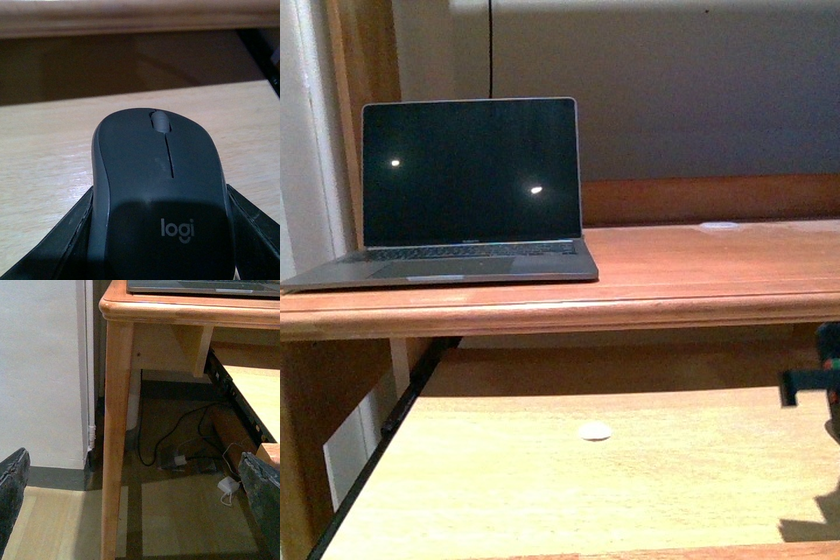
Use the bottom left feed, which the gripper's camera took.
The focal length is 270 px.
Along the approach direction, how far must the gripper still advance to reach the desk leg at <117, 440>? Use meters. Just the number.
0.296

